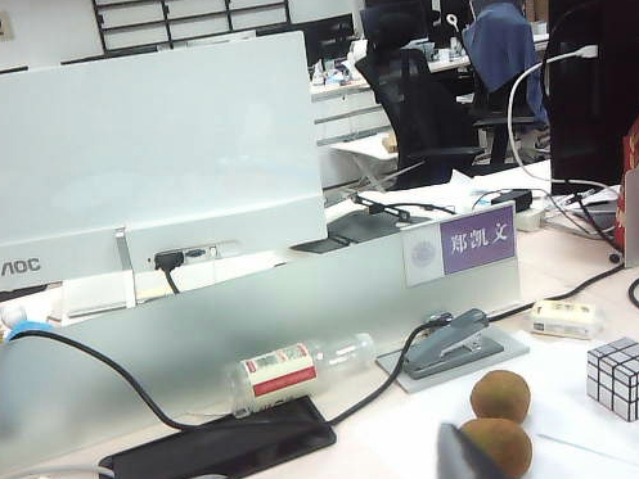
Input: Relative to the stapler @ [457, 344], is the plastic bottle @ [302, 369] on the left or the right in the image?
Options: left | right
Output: left
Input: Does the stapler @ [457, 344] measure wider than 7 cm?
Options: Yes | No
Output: No
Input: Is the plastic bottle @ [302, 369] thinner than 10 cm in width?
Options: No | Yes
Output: Yes
